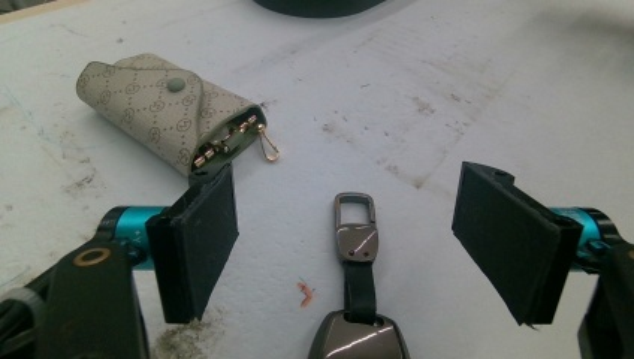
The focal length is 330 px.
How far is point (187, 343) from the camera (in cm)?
13.2
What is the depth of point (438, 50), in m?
0.295
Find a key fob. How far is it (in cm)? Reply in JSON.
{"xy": [346, 340], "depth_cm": 12.3}
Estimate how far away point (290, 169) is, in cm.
19.3
